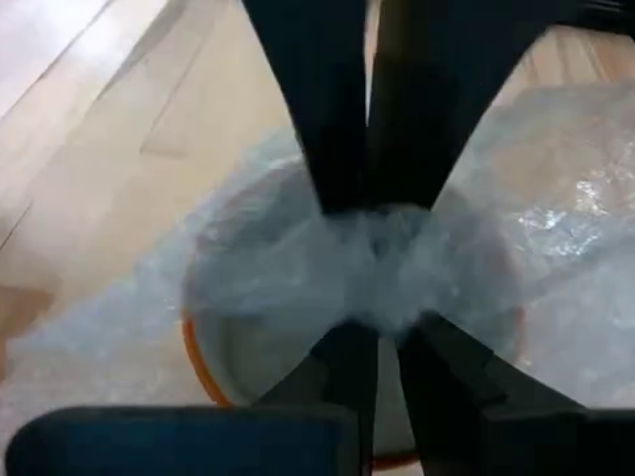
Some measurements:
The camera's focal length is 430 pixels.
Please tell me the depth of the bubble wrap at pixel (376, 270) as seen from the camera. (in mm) Around 113 millimetres.
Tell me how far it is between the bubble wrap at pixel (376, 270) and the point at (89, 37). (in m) Somewhere around 0.331 metres.
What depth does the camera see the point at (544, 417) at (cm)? I'd say 4.0 centimetres.
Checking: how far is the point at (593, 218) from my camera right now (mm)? Somewhere near 242 millimetres.
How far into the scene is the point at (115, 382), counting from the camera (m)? Estimated at 0.192 metres.
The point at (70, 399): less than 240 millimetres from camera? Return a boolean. True
